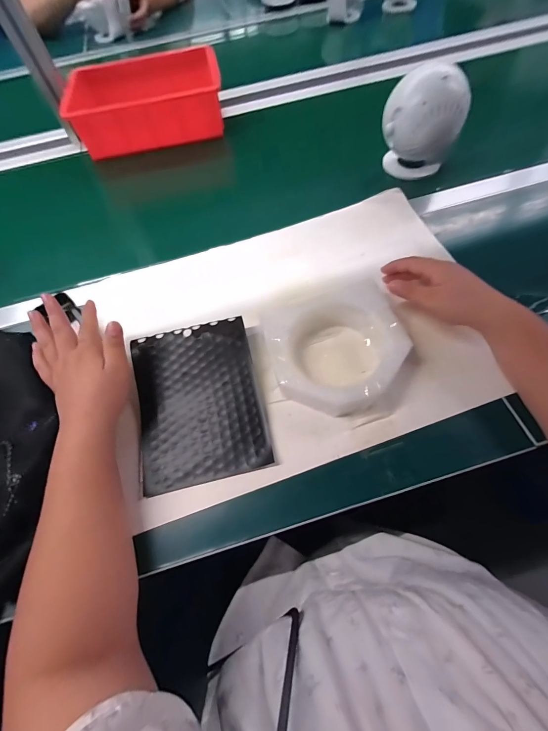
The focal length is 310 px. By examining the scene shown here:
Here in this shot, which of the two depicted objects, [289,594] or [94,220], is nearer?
[289,594]

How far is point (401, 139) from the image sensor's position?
0.466 metres

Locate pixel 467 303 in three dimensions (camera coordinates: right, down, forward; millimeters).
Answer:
(201, -64, 323)

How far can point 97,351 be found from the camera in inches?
12.43

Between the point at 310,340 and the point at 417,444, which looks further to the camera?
the point at 310,340

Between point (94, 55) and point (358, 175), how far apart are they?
3.103 ft

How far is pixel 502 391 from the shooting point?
0.330m

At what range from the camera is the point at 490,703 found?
0.172m

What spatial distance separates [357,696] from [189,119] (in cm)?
82.4

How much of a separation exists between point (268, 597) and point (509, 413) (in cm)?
33.8

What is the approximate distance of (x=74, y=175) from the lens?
0.666 meters

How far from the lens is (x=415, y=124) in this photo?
1.450 feet

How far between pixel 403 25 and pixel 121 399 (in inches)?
51.46

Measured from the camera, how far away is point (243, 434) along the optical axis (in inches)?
13.00

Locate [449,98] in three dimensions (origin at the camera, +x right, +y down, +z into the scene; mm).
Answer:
(236, -359, 418)

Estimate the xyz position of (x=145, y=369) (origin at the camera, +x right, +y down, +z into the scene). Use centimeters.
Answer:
(-14.7, 0.4, 35.6)

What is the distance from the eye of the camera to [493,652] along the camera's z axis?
195 mm

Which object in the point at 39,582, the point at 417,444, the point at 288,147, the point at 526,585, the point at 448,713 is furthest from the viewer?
the point at 526,585

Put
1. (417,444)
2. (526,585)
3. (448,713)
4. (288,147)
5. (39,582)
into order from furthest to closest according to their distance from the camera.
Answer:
(526,585), (288,147), (417,444), (39,582), (448,713)

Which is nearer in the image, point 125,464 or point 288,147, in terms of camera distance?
point 125,464

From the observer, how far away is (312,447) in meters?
0.326

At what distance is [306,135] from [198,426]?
0.669 m

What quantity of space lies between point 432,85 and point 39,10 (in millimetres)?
1228
